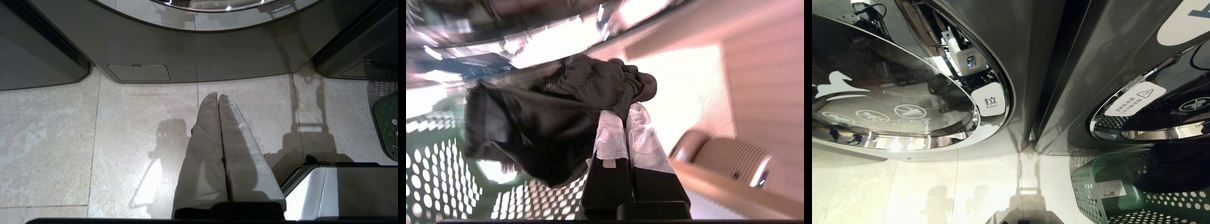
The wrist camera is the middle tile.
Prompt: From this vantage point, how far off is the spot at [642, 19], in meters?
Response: 0.242m

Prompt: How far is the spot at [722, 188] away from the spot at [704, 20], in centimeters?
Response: 31.1cm

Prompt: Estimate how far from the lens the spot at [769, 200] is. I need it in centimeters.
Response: 30.7cm

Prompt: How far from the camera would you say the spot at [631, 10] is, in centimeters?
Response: 21.8cm

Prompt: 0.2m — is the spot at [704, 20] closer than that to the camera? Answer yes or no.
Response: no

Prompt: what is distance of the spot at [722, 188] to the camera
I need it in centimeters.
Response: 36.7cm

